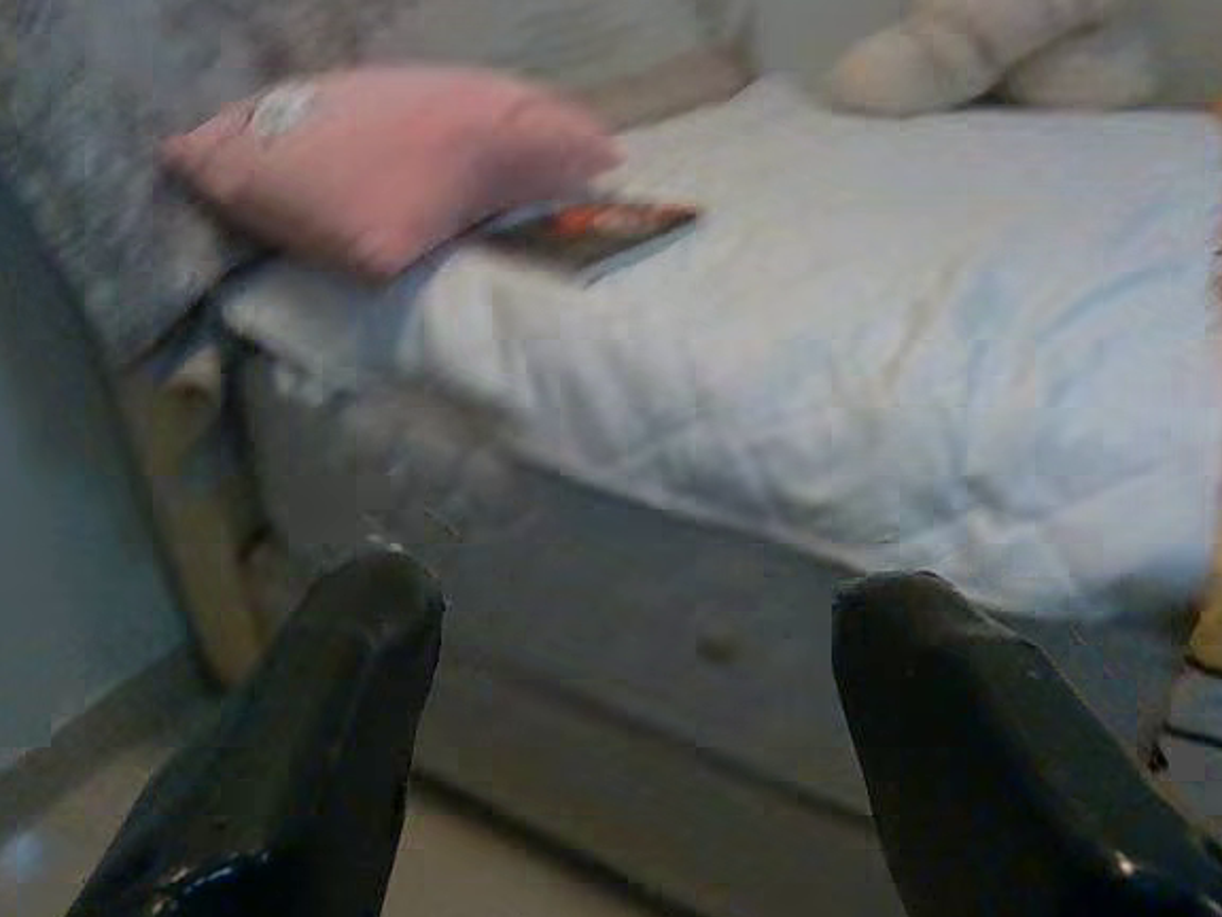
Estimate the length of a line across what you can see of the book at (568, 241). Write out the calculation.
Actual size: about 16.8 cm
Opposite edges: (486, 241), (671, 241)
Size in the image = 671 - 486 = 185 px
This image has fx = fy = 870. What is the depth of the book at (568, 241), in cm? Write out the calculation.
Distance = focal length * actual size / size in the image = 870 * 16.8 / 185 = 79.0 cm
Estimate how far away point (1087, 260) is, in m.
0.688
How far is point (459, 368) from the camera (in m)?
0.669
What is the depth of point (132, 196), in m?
0.742
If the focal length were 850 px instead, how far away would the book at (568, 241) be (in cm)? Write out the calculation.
Distance = focal length * actual size / size in the image = 850 * 16.8 / 185 = 77.2 cm
